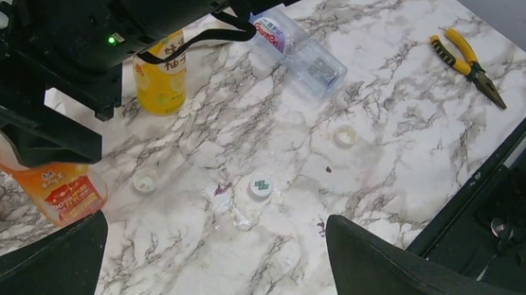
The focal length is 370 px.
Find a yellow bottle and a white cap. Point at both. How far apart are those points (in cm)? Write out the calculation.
Yellow bottle: at (163, 81), depth ~ 43.7 cm
White cap: at (262, 185), depth ~ 47.0 cm
Gap across the image ~ 17.1 cm
Depth gap = 47.0 - 43.7 = 3.3 cm
Total distance = sqrt(gap across the image**2 + depth gap**2) = sqrt(17.1**2 + 3.3**2) = 17.4 cm
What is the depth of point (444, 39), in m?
0.631
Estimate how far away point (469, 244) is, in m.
0.481
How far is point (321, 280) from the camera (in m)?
0.442
